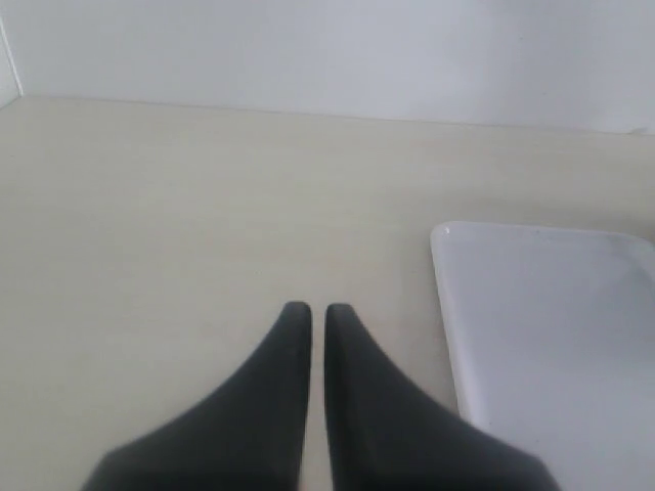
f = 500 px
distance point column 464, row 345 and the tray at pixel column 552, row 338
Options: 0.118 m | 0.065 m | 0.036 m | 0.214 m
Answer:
0.065 m
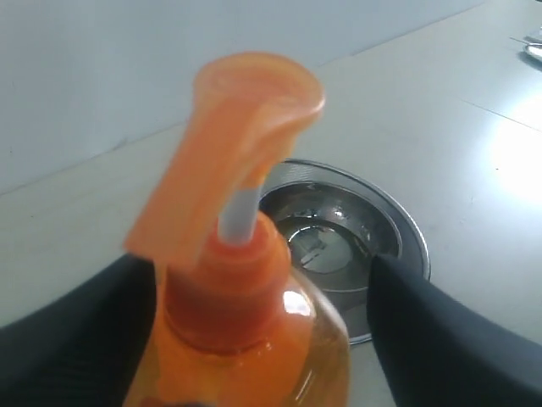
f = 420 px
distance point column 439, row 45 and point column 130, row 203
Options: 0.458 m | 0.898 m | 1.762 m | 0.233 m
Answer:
0.898 m
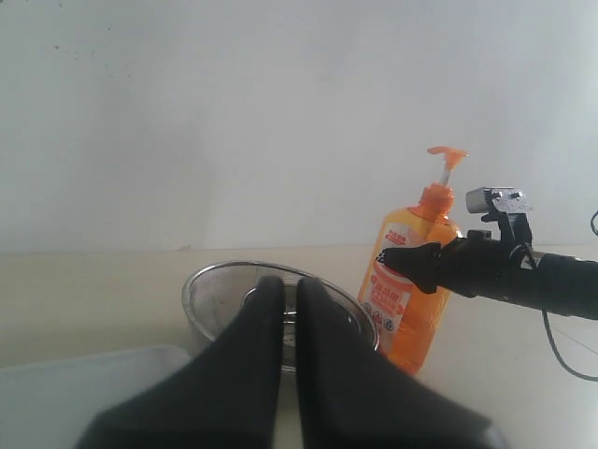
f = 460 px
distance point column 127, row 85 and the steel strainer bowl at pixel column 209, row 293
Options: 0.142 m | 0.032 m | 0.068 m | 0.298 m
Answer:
0.298 m
